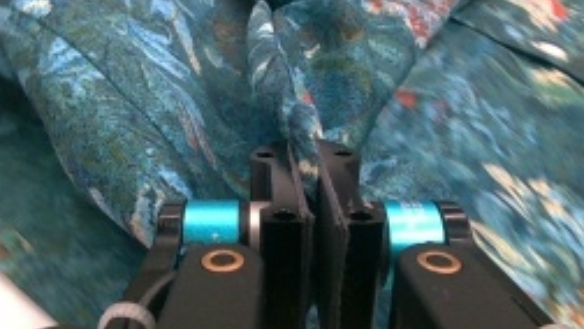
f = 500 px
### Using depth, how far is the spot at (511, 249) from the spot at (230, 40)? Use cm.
About 12.1 centimeters

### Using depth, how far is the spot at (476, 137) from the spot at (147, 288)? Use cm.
About 16.2 centimeters

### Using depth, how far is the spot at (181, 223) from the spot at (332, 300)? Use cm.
About 3.0 centimeters

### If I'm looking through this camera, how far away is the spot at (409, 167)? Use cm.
About 18.5 centimeters

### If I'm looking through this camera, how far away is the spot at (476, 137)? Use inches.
About 8.0 inches

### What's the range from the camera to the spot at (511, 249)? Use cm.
About 16.7 centimeters

